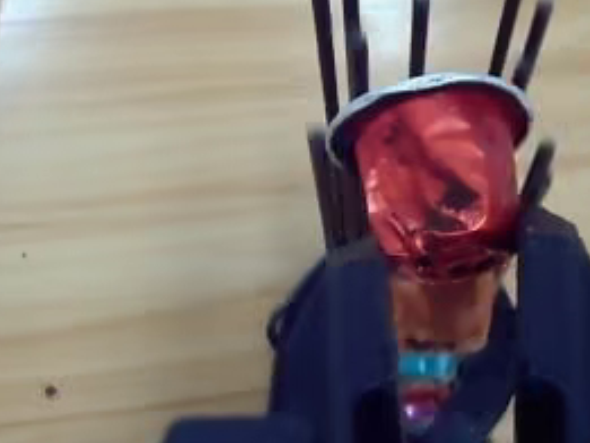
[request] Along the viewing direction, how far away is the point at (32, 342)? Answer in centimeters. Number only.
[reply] 31.9
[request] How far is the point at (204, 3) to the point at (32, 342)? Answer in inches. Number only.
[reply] 7.7
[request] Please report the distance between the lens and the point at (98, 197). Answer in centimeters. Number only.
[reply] 34.5
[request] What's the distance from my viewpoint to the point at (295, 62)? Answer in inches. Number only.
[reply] 14.6
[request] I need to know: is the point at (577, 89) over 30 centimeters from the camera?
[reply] Yes
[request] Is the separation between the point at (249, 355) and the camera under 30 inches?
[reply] Yes
